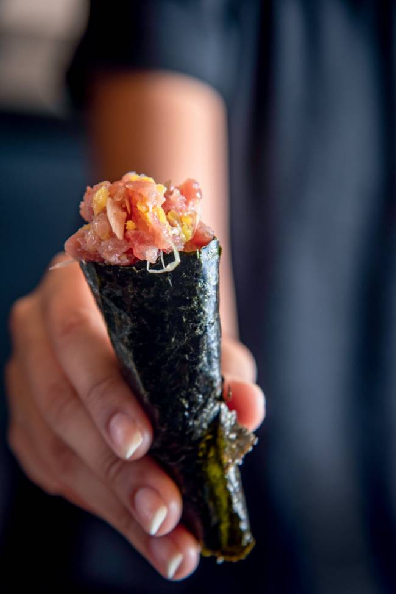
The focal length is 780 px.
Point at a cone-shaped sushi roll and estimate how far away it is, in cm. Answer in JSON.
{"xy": [172, 341], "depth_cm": 24.4}
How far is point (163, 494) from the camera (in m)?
0.275
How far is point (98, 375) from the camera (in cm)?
27.5
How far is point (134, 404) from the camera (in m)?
0.266
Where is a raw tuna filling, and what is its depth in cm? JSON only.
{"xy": [139, 221], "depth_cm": 22.0}
